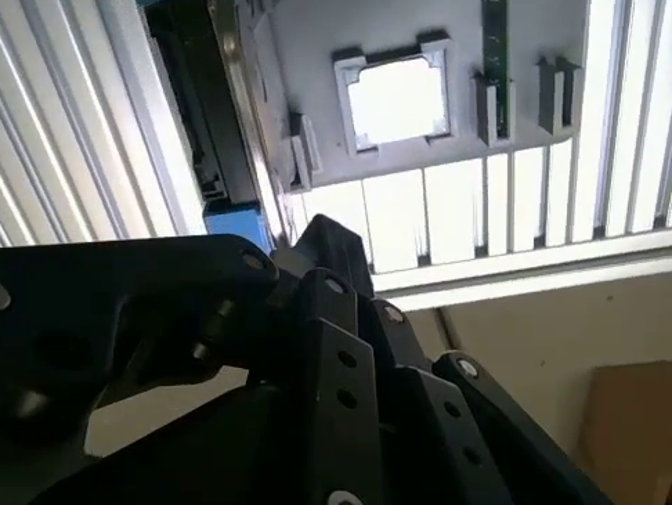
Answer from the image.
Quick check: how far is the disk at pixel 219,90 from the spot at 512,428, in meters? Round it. 0.12 m
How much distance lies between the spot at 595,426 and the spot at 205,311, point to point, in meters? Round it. 1.40 m
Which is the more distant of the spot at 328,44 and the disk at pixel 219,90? the spot at 328,44
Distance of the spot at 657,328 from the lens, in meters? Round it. 1.31 m
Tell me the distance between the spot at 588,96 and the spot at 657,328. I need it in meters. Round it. 1.19 m
